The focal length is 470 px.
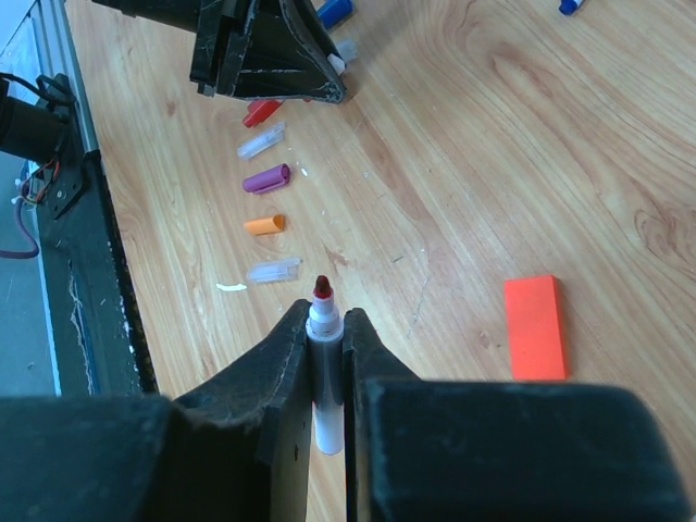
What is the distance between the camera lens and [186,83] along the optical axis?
0.450 m

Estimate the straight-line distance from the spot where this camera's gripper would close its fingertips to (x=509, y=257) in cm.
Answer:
14.1

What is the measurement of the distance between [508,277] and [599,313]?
47mm

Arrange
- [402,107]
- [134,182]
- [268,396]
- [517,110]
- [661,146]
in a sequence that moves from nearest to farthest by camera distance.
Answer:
[268,396]
[661,146]
[517,110]
[402,107]
[134,182]

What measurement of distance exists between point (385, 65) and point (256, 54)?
9.1 cm

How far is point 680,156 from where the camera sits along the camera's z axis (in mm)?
217

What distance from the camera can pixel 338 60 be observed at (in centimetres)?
32.7

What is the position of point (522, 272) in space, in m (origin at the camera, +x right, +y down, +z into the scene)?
(0.093, 0.006, 0.248)

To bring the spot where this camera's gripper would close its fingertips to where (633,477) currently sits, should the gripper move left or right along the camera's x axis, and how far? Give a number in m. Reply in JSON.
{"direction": "right", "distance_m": 0.024}

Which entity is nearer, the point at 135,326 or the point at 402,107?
the point at 402,107

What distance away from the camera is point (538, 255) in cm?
24.5

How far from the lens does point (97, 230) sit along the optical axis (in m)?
0.490

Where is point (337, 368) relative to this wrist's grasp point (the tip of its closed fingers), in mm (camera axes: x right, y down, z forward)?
(3, 10, -32)

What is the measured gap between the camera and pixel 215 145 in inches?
16.07

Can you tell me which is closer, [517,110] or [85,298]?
[517,110]

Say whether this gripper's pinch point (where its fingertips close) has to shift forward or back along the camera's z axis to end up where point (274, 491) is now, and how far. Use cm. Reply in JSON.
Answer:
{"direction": "back", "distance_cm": 8.0}

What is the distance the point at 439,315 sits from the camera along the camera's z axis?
0.269 m

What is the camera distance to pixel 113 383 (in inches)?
16.94

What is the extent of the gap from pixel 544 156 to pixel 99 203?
1.460 feet

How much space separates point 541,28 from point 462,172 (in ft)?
0.301

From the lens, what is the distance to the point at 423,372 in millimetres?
269

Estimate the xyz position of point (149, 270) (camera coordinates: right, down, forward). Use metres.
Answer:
(-0.183, 0.009, 0.431)

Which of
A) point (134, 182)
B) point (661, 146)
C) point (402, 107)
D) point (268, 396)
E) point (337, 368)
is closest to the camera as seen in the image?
point (268, 396)

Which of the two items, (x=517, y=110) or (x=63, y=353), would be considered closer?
(x=517, y=110)

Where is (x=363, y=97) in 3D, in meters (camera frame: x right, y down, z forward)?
(0.011, -0.115, 0.327)

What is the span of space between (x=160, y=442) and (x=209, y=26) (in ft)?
0.840

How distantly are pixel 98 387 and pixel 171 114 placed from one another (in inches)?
10.68
